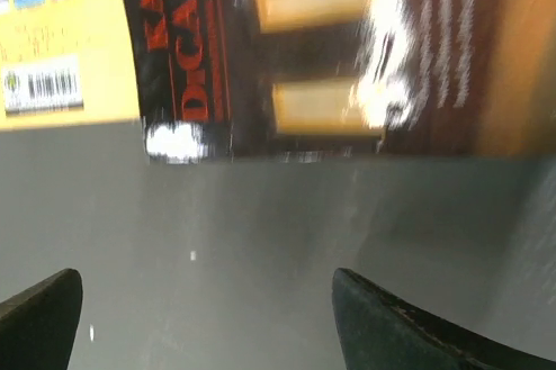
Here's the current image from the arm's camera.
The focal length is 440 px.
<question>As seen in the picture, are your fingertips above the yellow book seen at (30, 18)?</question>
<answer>No.</answer>
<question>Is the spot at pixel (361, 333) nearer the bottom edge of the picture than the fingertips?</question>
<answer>Yes.</answer>
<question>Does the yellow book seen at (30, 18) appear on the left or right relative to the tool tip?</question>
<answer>Looks like left.</answer>
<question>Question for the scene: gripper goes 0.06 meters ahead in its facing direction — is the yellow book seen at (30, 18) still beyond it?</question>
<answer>yes</answer>
